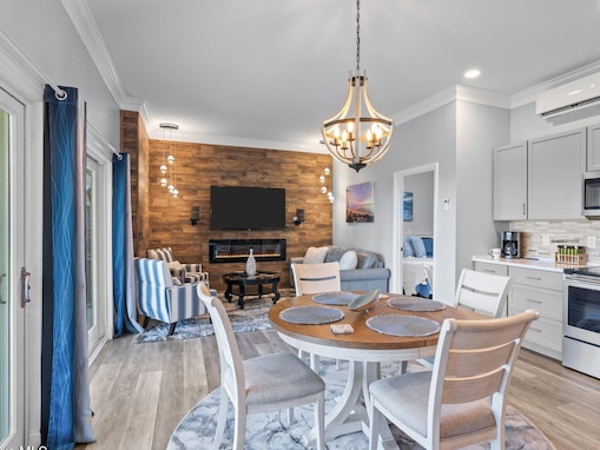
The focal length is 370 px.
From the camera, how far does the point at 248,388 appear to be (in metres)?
1.77

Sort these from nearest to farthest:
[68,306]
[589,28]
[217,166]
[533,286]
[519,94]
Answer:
[68,306], [589,28], [533,286], [519,94], [217,166]

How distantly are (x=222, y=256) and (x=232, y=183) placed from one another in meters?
1.32

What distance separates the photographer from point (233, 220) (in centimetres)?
658

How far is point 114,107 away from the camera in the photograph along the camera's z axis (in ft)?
14.1

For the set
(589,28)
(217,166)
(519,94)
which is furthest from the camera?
(217,166)

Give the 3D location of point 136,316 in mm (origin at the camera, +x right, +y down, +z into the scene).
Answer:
(-1839, 1031, 4220)

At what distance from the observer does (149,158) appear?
6.10 metres

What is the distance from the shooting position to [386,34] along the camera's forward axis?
2.93m

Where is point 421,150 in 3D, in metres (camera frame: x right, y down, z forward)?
(1.57, -0.96, 4.63)

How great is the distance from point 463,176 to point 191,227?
446cm

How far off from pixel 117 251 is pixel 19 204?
85.5 inches

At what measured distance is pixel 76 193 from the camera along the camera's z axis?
2.15 m

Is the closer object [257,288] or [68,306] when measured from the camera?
[68,306]

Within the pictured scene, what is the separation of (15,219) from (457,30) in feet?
10.5

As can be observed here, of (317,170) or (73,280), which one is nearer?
(73,280)

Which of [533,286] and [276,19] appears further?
[533,286]

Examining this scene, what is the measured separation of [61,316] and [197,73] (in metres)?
2.71

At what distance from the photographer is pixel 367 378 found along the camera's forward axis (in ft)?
6.94

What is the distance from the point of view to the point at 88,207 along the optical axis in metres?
3.77

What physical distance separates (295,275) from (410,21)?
84.9 inches

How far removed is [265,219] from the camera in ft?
22.2

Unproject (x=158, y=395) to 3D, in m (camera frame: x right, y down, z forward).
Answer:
(-1.03, 1.24, 2.72)
